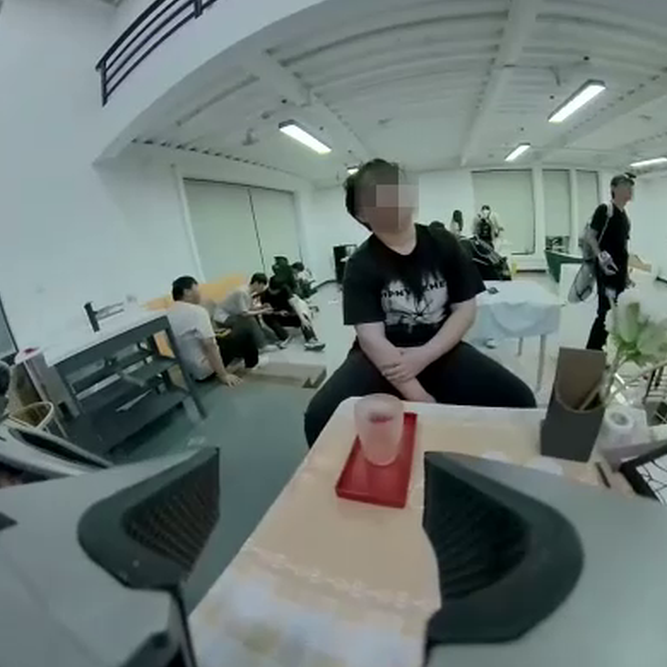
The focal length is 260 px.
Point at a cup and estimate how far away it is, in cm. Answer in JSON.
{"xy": [380, 416], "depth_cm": 37.9}
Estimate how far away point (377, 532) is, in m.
0.270
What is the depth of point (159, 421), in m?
1.592
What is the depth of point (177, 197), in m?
2.797
